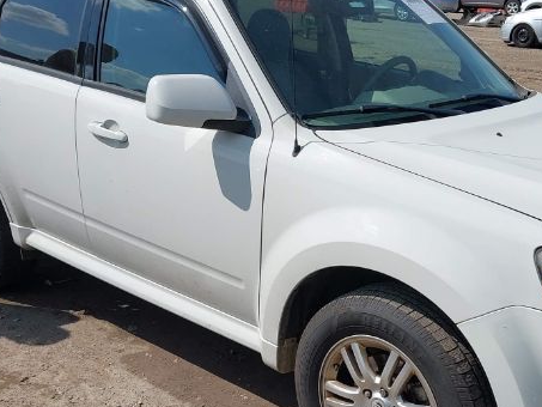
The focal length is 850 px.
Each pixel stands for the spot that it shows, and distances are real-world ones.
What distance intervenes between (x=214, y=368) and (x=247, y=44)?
1.69m

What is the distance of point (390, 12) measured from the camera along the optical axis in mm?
4218

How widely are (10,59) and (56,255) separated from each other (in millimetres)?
1065

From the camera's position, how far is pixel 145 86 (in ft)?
12.6

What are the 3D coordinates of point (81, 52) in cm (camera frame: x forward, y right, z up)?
(420, -90, 73)

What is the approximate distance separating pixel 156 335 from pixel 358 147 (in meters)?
2.03

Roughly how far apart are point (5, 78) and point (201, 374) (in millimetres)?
1840

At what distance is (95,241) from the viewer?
424 cm

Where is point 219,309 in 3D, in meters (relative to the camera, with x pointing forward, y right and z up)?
(3.67, -0.22, -0.45)

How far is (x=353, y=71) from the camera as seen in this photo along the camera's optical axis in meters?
3.75

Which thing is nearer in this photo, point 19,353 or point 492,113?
point 492,113

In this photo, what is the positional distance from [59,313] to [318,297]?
2157 millimetres

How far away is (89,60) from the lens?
4155 millimetres

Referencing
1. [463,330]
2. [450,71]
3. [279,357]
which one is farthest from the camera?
[450,71]

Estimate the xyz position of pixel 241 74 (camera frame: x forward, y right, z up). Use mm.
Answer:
(3463, -118, 519)

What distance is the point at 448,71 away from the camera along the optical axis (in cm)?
404

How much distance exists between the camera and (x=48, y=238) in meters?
4.61

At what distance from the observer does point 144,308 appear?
16.5 feet

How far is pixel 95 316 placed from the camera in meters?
4.95

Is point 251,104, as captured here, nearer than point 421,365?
No

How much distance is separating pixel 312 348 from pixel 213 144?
36.5 inches

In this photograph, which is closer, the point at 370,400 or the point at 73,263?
the point at 370,400

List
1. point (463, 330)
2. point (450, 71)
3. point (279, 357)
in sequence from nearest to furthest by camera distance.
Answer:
1. point (463, 330)
2. point (279, 357)
3. point (450, 71)
